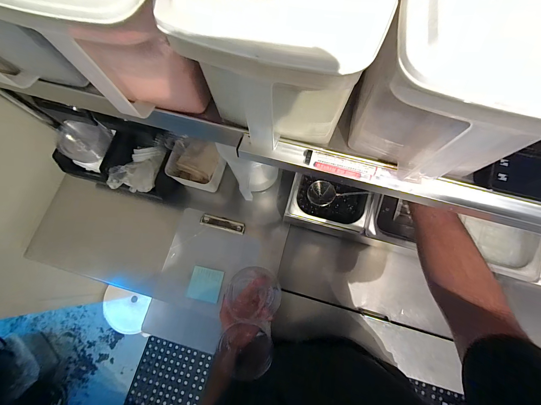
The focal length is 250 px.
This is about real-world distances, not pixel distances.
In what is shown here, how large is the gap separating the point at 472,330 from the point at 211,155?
551 millimetres

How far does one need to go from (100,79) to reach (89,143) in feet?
1.23

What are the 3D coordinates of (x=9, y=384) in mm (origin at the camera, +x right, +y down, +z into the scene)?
(-1090, 760, 1052)

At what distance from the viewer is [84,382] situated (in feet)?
3.90

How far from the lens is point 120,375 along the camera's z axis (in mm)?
1202

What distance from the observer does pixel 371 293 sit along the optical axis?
24.46 inches

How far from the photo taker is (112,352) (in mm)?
1247

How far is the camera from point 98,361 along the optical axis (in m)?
1.23

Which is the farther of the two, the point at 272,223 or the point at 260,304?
the point at 272,223

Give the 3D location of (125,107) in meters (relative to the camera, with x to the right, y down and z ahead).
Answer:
(-0.170, -0.112, 0.297)

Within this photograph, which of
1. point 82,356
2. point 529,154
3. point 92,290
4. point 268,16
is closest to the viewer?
point 268,16

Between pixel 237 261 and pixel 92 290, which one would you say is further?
pixel 92 290

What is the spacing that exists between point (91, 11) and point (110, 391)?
1.55 m

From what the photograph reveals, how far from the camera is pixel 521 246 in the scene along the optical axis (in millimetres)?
525

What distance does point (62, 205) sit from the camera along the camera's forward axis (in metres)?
0.67

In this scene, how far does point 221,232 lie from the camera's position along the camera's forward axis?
0.64 meters

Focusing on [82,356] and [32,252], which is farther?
[82,356]

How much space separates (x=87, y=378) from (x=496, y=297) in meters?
1.62

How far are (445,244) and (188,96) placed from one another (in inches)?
15.99

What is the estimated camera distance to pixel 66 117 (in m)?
0.55

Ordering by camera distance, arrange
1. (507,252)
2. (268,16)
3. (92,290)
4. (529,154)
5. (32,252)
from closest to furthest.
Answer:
(268,16)
(529,154)
(507,252)
(32,252)
(92,290)

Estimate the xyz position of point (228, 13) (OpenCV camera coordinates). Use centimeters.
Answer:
(-2.8, -12.6, 16.8)

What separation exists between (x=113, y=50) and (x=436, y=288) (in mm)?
500
